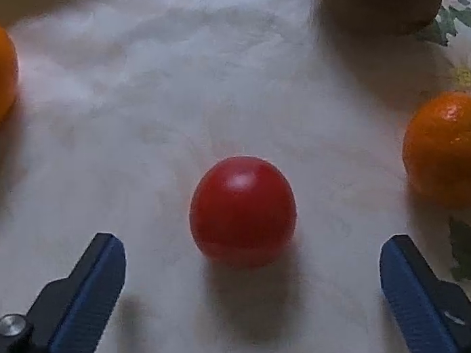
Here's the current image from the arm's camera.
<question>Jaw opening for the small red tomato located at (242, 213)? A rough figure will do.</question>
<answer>approx. 3cm</answer>
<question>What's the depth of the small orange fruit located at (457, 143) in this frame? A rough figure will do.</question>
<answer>approx. 11cm</answer>
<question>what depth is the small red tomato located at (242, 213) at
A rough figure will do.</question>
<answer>approx. 11cm</answer>
